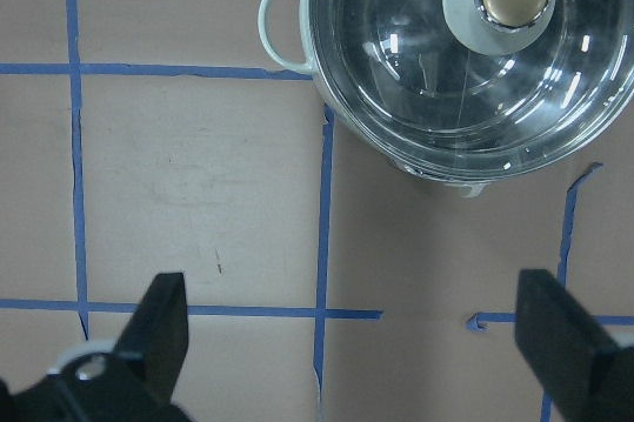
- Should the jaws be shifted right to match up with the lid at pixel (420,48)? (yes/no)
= yes
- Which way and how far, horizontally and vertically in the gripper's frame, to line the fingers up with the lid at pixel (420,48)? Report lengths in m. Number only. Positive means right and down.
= (0.072, -0.061)
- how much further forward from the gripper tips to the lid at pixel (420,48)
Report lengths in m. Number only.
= 0.316
